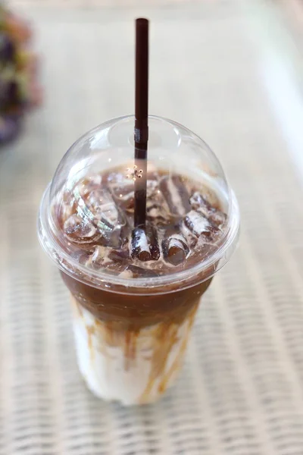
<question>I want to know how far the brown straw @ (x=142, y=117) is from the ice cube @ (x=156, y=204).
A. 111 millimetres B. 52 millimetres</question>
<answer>B</answer>
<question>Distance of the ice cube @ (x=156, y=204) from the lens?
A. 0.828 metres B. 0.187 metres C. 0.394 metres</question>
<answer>C</answer>
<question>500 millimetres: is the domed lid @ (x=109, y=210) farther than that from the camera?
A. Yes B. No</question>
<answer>B</answer>
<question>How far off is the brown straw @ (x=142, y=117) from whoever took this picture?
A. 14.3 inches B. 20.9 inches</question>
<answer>A</answer>
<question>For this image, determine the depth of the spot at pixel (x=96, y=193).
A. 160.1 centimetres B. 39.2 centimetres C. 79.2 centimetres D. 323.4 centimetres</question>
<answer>B</answer>
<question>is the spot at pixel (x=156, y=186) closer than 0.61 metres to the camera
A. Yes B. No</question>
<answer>A</answer>
